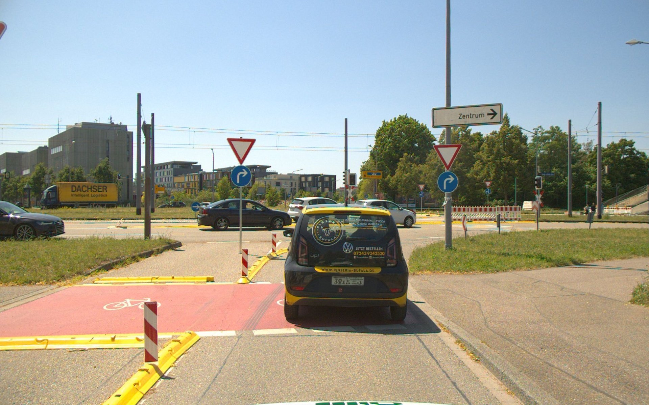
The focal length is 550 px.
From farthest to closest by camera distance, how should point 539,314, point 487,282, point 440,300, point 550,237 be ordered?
point 550,237 → point 487,282 → point 440,300 → point 539,314

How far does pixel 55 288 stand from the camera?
929 centimetres

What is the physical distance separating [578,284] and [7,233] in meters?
19.1

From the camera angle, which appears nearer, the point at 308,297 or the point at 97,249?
the point at 308,297

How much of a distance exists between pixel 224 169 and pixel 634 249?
12.6m

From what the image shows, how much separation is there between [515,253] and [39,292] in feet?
36.7

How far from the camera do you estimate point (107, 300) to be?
8185 millimetres

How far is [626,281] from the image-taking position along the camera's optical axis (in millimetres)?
8444

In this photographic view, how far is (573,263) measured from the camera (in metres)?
13.8

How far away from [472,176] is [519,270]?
61330 mm

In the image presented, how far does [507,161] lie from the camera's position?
2671 inches

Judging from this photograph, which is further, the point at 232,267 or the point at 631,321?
the point at 232,267

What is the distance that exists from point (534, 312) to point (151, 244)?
11.3 meters

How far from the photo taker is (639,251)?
16.5 m

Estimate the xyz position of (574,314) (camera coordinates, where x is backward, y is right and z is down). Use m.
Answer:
(-7.12, 3.19, 1.43)

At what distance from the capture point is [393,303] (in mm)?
6455

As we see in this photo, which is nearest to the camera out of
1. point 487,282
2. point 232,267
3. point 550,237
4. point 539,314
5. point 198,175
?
point 539,314

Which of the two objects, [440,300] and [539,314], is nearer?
[539,314]

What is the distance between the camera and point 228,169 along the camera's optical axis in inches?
628

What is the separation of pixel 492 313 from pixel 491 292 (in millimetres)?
1869

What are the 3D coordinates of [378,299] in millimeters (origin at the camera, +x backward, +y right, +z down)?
(-6386, 567, 1123)

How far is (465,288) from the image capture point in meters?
9.77

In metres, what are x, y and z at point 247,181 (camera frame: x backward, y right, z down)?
(-16.09, -2.43, -0.50)
